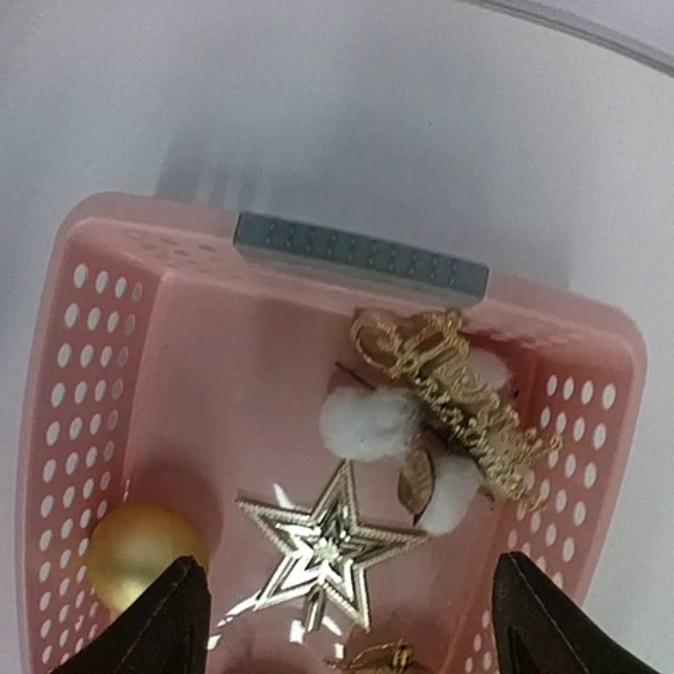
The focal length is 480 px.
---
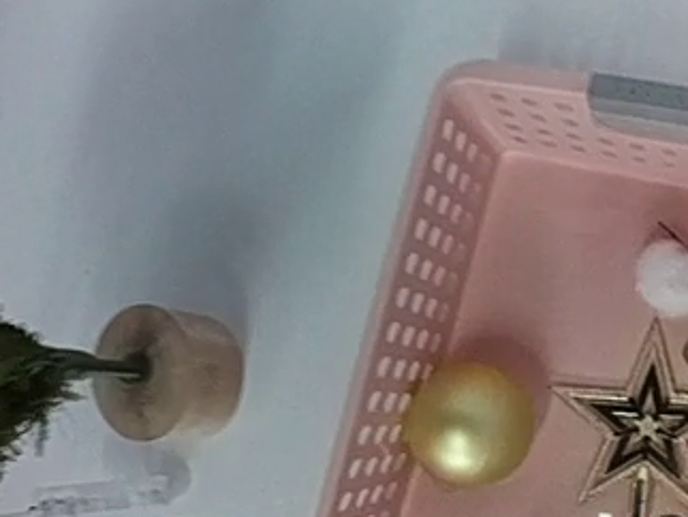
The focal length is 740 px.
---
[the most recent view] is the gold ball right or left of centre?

right

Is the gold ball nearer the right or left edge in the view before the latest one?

left

